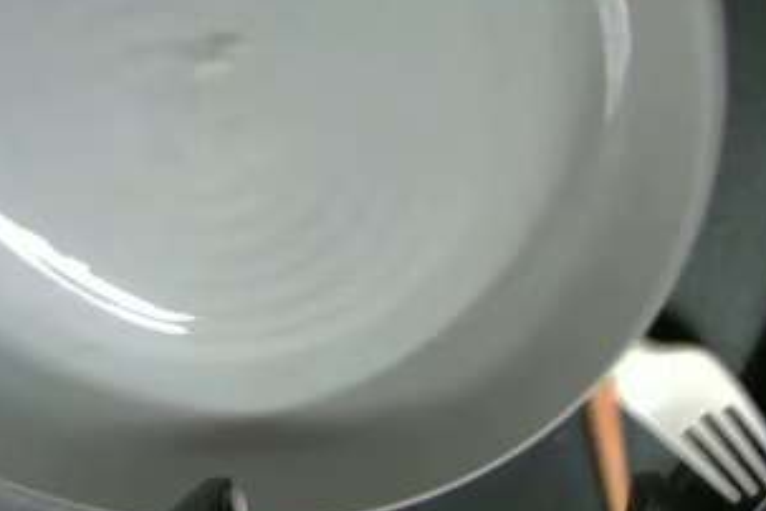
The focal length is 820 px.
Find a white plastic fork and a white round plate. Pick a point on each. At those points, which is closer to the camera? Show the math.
White plastic fork: pixel (681, 393), depth ≈ 20.5 cm
White round plate: pixel (175, 84), depth ≈ 15.6 cm
Compare the depths: 15.6 < 20.5
Closer: white round plate
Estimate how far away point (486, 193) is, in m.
0.17
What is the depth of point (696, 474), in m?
0.22
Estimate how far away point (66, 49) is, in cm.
15.0
